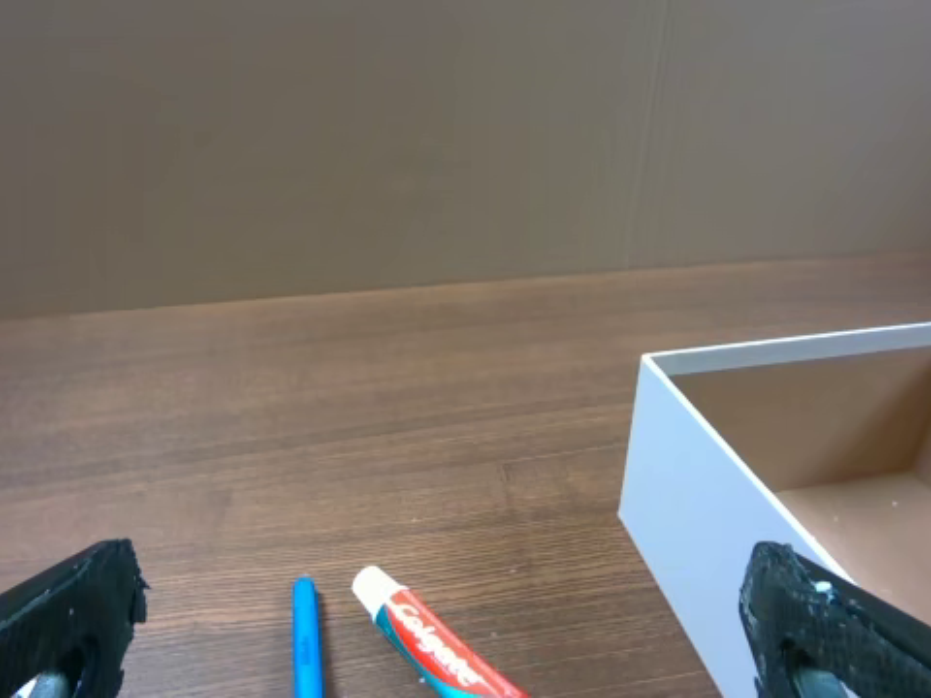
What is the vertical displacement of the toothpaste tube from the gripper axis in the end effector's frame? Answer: Down by 15.0 cm
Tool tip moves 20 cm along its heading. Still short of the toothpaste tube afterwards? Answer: No
